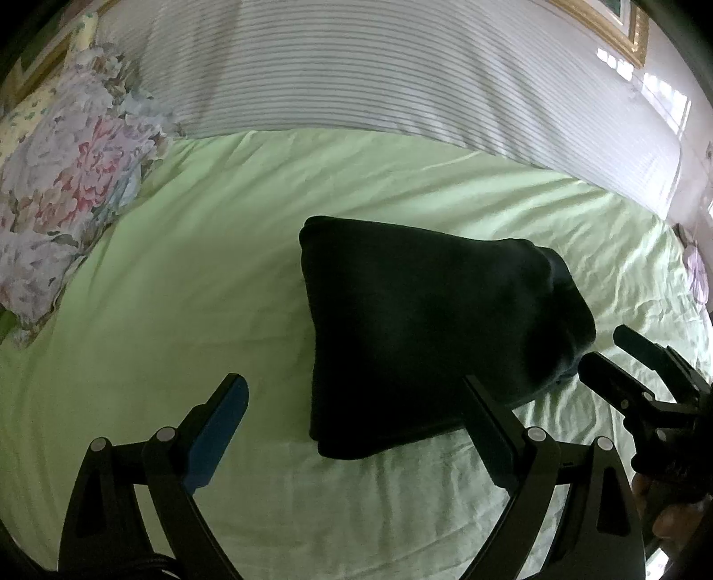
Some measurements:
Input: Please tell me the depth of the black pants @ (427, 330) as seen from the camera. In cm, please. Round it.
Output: 16 cm, roughly.
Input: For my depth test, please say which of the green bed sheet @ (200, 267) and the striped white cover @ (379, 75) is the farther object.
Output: The striped white cover is more distant.
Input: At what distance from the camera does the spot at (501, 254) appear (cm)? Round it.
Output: Close to 20 cm.
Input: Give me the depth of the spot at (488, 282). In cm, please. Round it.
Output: Depth: 19 cm.
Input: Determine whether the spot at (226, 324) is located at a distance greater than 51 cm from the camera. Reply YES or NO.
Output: NO.
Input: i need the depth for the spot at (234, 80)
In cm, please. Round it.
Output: Close to 29 cm.
